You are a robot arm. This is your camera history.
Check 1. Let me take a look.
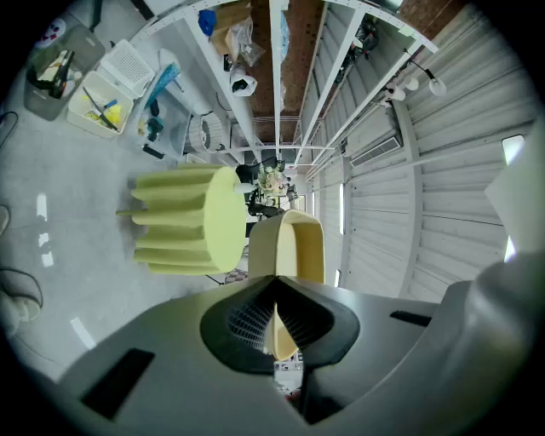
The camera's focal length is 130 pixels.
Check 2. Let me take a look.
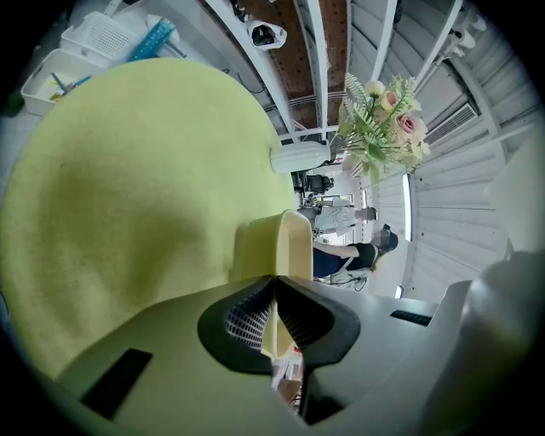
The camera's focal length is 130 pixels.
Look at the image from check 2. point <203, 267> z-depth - 0.3 feet
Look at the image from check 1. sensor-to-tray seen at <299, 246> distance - 0.7 feet
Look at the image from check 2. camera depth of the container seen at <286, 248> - 0.6 feet
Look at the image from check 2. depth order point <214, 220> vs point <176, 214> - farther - point <214, 220>
